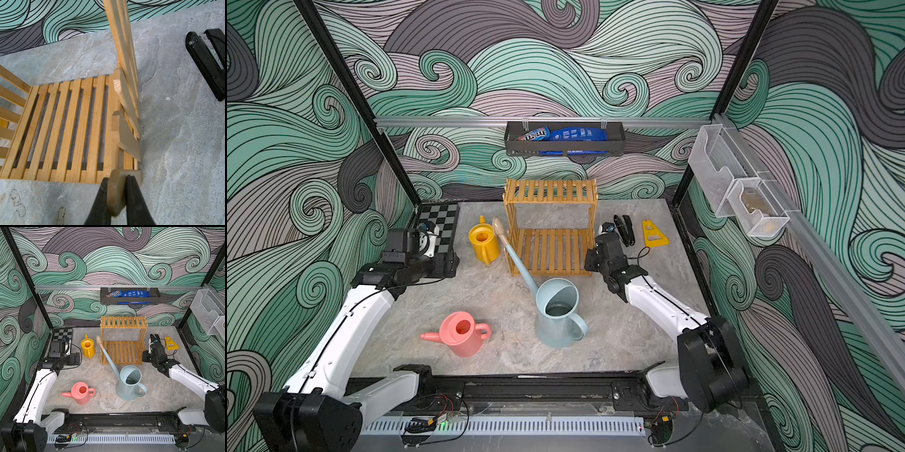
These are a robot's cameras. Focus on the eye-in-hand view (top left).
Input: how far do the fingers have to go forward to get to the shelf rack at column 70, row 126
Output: ~15.7 centimeters
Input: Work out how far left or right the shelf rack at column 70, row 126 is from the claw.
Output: 9.8 centimeters left
